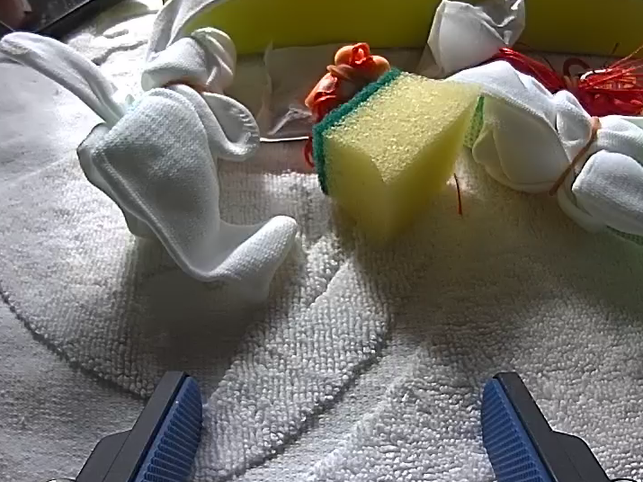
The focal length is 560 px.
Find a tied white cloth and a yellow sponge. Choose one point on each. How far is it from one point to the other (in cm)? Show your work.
Tied white cloth: at (538, 134), depth: about 14.3 cm
Yellow sponge: at (388, 147), depth: about 13.4 cm
Gap in the image plane: about 4.3 cm
Depth gap = 14.3 - 13.4 = 0.9 cm
Total distance = sqrt(gap in the image plane^2 + depth gap^2) = sqrt(4.3^2 + 0.9^2) = 4.4 cm
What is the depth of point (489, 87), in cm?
14.9
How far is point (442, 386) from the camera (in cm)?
12.4
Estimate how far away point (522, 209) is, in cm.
16.3
